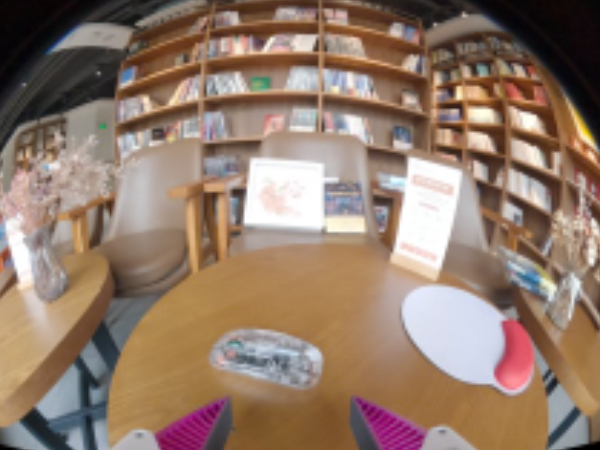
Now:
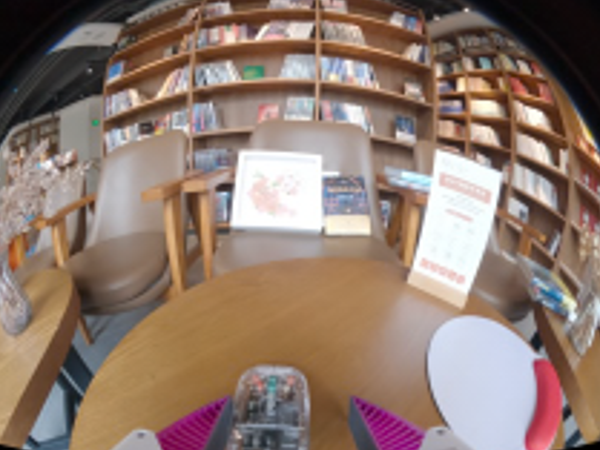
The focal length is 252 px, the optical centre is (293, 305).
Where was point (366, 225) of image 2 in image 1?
[361, 224]
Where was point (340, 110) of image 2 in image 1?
[341, 121]
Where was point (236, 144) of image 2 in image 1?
[244, 152]
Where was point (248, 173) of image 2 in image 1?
[258, 178]
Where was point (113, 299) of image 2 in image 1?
[138, 282]
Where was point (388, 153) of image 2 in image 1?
[387, 161]
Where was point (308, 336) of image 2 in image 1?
[311, 290]
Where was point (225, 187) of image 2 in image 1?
[236, 193]
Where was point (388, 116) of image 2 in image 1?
[387, 126]
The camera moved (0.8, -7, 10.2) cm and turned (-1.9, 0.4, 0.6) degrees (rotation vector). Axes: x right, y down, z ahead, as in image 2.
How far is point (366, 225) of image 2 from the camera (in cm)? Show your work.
Same point in image 1: (361, 224)
Lens distortion: too large to triangulate
Depth ≈ 78.3 cm
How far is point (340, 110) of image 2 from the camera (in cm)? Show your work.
Same point in image 1: (341, 121)
Lens distortion: too large to triangulate
Depth ≈ 129.9 cm
